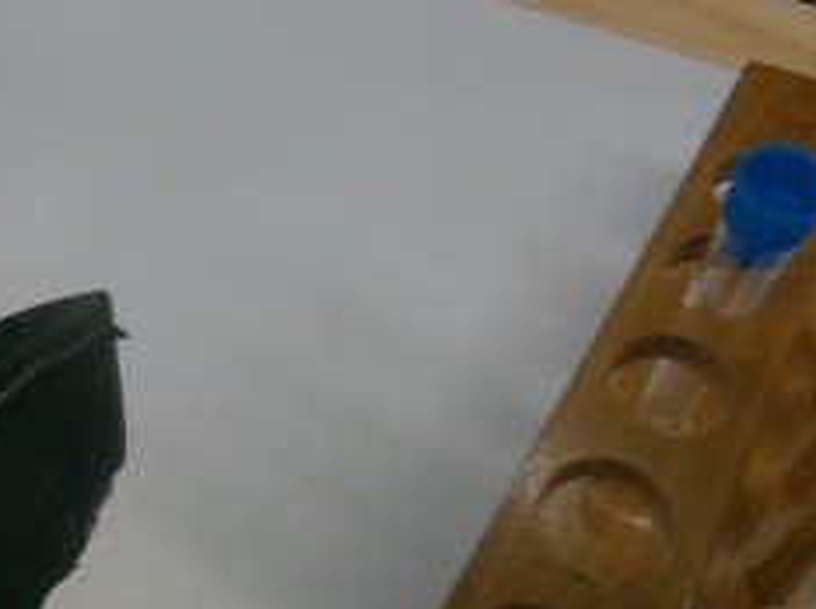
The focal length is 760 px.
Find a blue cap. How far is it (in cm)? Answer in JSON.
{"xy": [782, 194], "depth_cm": 12.7}
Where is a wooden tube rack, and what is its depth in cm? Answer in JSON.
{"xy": [607, 607], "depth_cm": 12.1}
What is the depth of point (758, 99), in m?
0.19
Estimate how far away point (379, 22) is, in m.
0.37
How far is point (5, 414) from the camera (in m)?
0.06
